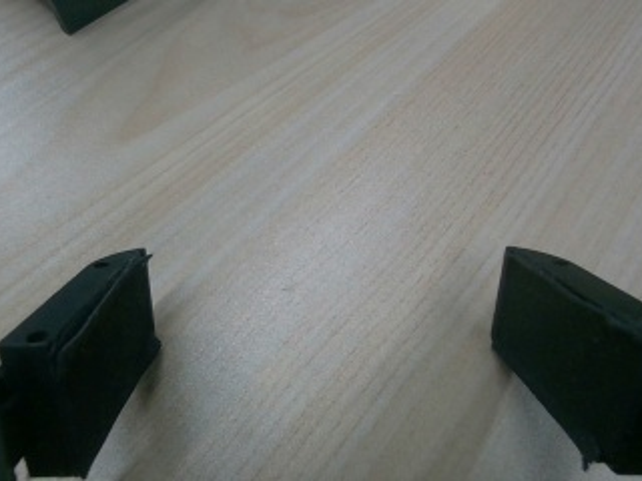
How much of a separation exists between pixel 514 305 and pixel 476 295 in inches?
1.03

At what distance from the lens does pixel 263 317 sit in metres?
0.106

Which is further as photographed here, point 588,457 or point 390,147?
point 390,147

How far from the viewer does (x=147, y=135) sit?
0.131 meters

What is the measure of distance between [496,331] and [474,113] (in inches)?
2.98

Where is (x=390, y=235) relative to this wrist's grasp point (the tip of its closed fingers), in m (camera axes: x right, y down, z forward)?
(0.017, -0.009, 0.006)

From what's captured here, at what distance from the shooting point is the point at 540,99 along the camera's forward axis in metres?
0.150

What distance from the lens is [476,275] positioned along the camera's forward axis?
0.116 metres

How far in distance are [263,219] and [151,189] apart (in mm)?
34

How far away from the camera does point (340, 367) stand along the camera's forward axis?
102 millimetres

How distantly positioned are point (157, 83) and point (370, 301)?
0.331 feet

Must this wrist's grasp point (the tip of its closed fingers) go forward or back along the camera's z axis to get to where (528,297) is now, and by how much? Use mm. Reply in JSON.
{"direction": "back", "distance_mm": 31}

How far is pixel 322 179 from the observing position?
0.419 feet

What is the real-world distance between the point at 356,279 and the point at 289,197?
0.031 meters

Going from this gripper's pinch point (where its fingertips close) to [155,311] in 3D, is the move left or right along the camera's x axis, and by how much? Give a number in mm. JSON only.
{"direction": "left", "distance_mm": 42}

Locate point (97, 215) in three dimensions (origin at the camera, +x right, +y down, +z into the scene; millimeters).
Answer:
(-62, -7, 116)

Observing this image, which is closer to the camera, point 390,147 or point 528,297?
point 528,297

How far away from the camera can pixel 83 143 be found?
0.420ft

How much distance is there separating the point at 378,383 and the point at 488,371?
26mm

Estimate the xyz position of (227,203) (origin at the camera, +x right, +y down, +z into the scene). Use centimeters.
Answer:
(-2.6, -1.0, 12.1)

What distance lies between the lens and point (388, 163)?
132 millimetres

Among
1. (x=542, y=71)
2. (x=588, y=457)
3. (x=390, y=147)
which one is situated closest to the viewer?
(x=588, y=457)

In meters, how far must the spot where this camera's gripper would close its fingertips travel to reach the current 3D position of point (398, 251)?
0.020

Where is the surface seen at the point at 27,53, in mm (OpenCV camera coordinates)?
(-104, -66, 146)

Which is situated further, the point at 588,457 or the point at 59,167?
the point at 59,167

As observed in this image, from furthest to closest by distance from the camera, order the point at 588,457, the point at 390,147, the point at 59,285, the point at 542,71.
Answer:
the point at 542,71 > the point at 390,147 > the point at 59,285 > the point at 588,457

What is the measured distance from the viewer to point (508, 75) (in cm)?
15.5
